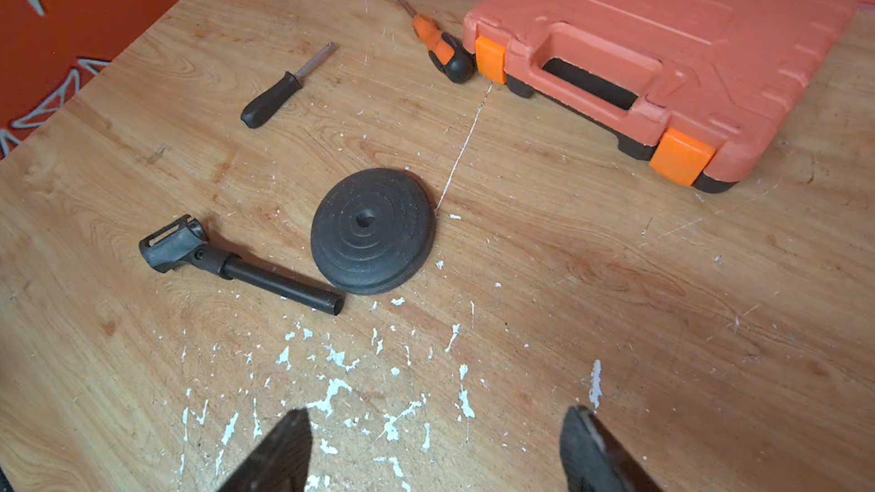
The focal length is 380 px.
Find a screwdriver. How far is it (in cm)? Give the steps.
Location: (269, 101)
Edge pixels: (245, 124), (331, 42)
Span in the image = sqrt((331 - 245)^2 + (124 - 42)^2) = 119 px
Actual span ≈ 13.8 cm
Depth = focal length * actual span / span in the image = 380 * 13.8 / 119 = 44.1 cm
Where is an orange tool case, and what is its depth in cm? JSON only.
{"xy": [678, 41], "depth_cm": 30.6}
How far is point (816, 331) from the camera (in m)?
0.249
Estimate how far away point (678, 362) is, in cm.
25.6
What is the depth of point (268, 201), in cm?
38.4
